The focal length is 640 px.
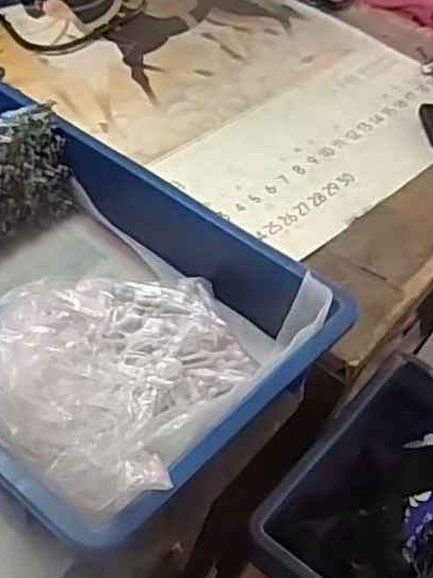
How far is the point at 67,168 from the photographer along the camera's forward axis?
0.620 m

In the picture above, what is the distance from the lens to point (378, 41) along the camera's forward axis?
0.958 metres

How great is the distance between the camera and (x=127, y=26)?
0.913 m

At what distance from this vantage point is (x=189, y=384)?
44.9 cm

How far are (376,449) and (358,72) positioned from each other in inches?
18.77

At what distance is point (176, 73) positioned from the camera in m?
0.853

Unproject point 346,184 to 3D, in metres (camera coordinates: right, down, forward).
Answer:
(0.130, -0.099, 0.748)

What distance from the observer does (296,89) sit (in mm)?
864

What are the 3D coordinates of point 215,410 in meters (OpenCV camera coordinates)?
(-0.002, 0.082, 0.422)

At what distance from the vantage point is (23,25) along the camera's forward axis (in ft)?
2.866

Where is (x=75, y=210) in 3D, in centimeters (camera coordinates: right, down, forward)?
(-13.8, -7.1, 63.5)

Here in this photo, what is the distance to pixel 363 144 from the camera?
0.805m

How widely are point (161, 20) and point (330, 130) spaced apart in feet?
0.943

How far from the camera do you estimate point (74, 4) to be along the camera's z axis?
938mm
